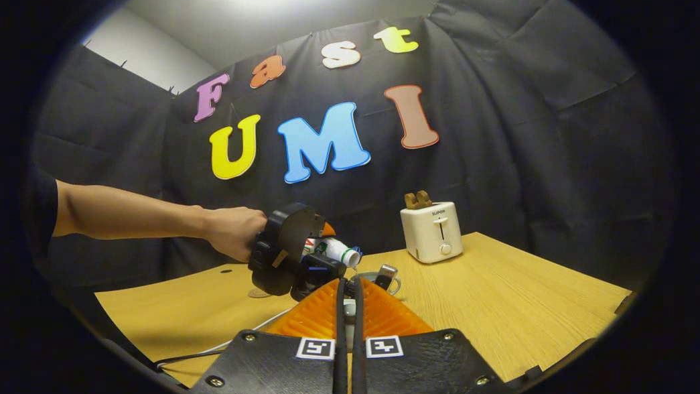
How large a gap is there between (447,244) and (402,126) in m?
0.55

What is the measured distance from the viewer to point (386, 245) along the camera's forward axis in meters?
0.79

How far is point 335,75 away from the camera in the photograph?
88.5cm

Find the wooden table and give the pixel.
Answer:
[516, 303]

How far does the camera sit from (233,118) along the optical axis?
93.4cm

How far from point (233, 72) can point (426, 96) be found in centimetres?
125.7

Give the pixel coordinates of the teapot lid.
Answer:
[350, 309]

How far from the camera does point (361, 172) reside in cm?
79.7

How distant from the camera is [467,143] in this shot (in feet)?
2.40

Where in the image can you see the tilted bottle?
(341, 253)

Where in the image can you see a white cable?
(214, 348)

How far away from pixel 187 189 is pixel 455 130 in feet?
4.30

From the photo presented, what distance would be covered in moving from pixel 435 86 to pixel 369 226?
74.3 cm

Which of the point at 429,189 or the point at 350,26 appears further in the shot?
the point at 350,26

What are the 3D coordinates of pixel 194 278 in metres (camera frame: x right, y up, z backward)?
(-0.672, -0.416, -0.686)

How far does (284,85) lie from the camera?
0.93 metres

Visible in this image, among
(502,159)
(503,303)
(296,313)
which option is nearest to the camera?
(296,313)

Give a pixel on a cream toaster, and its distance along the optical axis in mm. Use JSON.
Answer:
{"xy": [431, 232], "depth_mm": 509}

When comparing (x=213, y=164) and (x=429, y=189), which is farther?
(x=213, y=164)

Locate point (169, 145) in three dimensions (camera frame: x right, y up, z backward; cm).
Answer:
(-117.8, 37.0, -97.8)

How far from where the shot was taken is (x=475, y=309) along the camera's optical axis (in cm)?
23.8

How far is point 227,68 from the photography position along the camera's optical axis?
1.09 m
